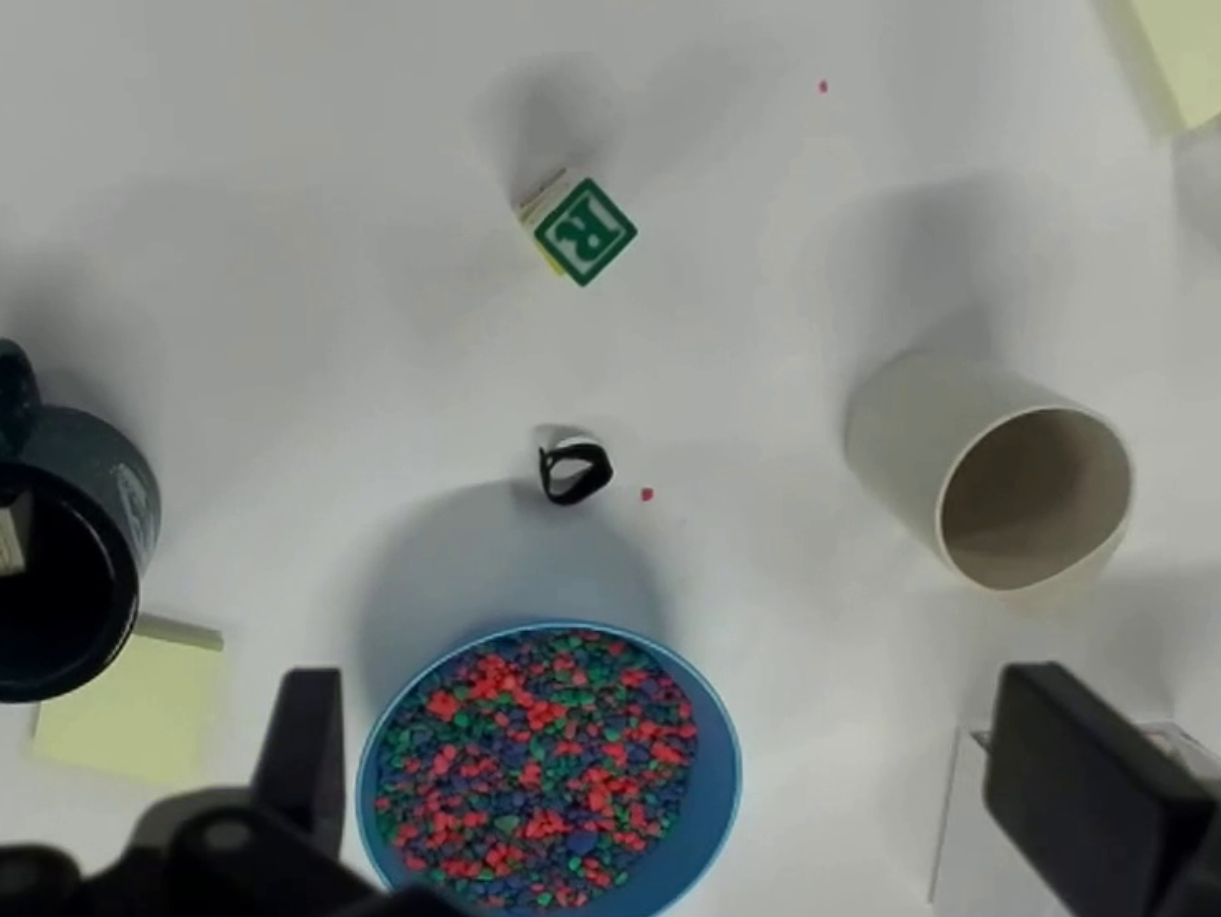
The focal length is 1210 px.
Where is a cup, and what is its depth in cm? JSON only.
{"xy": [978, 494], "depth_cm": 55.5}
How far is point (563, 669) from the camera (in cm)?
57.1
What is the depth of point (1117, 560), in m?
0.599
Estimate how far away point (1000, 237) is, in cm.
53.0
